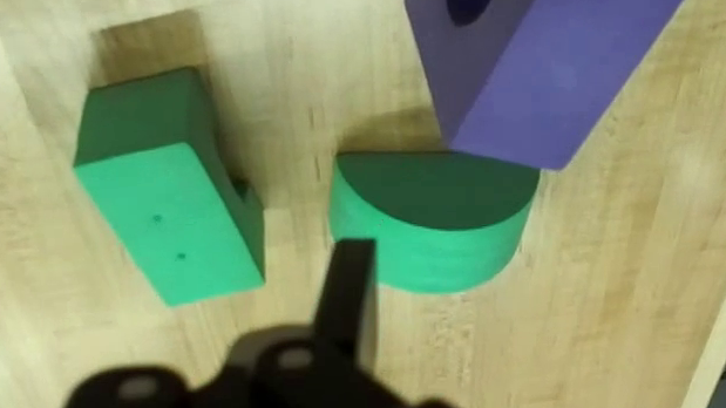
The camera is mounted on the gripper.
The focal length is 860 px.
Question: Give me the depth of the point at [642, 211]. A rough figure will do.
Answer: 0.37m

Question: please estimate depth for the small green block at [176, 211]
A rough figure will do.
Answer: 0.29m

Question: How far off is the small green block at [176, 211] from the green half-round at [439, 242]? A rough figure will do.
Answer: 0.09m

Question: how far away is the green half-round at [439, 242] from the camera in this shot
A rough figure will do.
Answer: 0.30m

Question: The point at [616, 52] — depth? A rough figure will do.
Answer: 0.21m

